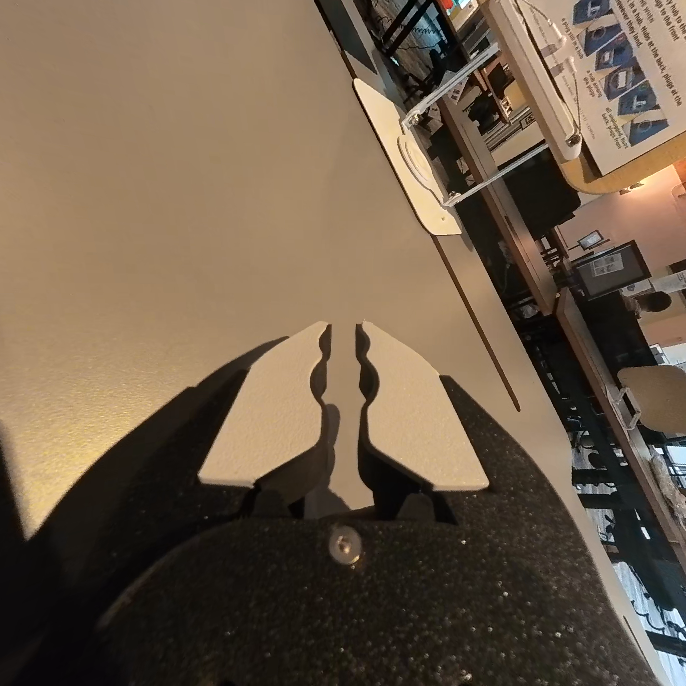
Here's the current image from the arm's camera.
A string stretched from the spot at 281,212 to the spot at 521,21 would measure forty centimetres.
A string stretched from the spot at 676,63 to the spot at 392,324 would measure forty-two centimetres.
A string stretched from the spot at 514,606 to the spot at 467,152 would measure one hundred seventy-four centimetres.
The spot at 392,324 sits twenty-four centimetres from the camera.
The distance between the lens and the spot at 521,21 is thirty-three centimetres.
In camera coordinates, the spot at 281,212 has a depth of nineteen centimetres.
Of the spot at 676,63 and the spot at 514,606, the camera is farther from the spot at 676,63.
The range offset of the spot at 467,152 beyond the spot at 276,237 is one hundred twenty centimetres.
